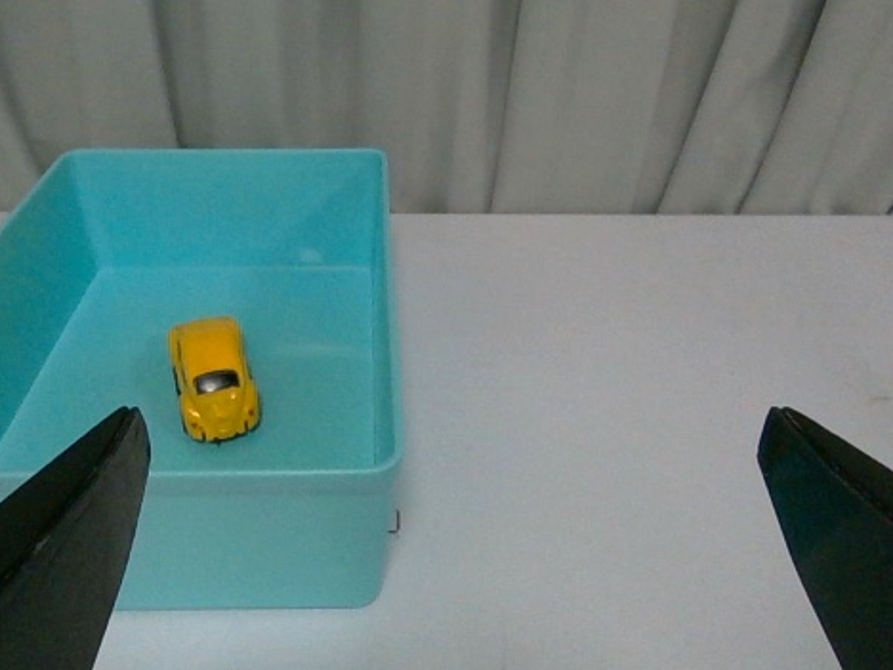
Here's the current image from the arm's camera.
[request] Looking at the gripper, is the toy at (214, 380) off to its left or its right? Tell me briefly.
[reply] From what I can see, left.
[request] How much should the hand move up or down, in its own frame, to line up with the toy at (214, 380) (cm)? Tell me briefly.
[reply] You'd move 20.5 cm down.
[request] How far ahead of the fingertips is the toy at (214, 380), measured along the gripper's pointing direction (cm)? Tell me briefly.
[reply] The toy at (214, 380): 25.6 cm.
